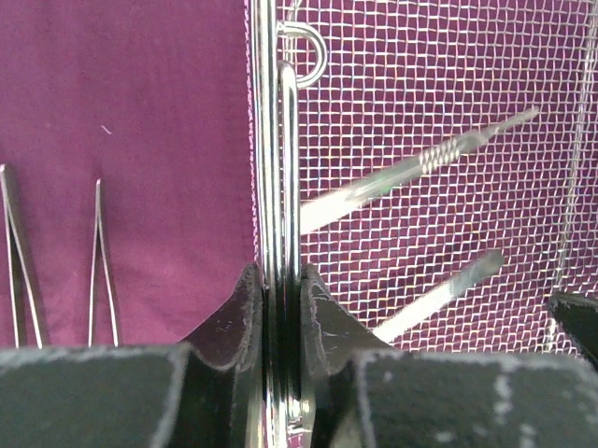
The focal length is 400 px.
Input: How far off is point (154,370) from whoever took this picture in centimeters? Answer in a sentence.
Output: It's about 3.2cm away.
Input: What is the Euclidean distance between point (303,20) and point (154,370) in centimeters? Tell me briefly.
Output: Around 18.3cm, point to point.
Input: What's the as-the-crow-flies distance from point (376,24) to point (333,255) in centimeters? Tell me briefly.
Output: Around 11.3cm, point to point.
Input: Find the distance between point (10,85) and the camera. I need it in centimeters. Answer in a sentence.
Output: It's roughly 16.2cm from the lens.
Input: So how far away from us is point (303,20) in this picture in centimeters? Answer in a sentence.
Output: Point (303,20) sits about 18.2cm away.
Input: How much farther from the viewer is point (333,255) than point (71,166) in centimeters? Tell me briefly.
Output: 3.1cm.
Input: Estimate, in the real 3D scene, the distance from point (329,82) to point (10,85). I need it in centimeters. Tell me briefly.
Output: ~13.7cm
